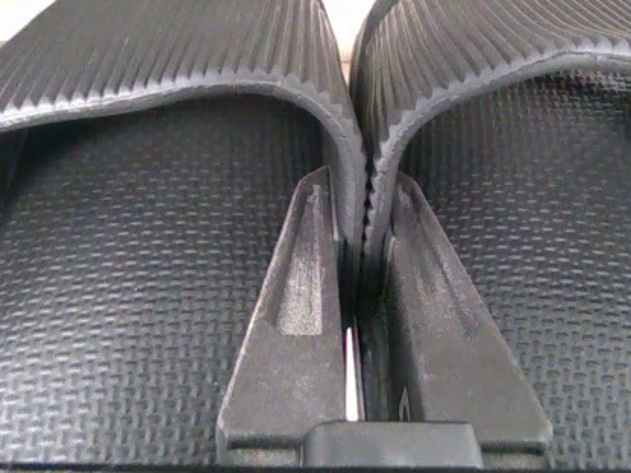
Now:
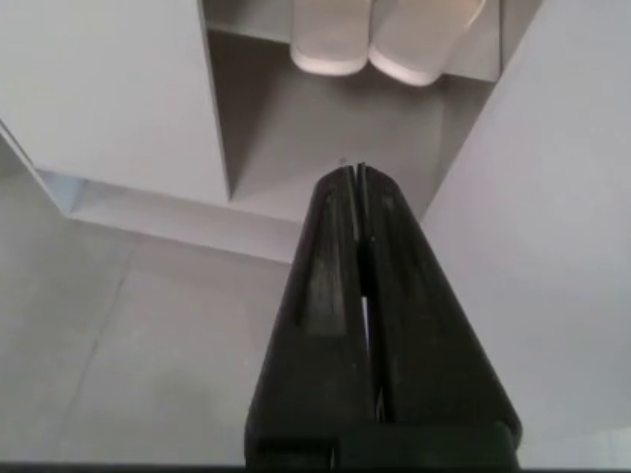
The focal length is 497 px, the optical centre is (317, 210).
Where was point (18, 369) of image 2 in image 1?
out of view
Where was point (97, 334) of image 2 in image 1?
out of view
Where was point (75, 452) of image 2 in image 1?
out of view
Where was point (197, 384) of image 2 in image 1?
out of view
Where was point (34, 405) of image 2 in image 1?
out of view
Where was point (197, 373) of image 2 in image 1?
out of view
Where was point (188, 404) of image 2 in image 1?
out of view
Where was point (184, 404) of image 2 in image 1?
out of view
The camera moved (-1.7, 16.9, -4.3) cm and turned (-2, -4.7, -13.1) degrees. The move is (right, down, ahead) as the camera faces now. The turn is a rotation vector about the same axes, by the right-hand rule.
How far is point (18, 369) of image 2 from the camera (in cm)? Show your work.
Same point in image 1: out of view, so can't triangulate
Depth by eye ≈ 73.1 cm
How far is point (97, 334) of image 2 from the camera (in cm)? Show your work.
Same point in image 1: out of view, so can't triangulate
Depth by eye ≈ 76.2 cm
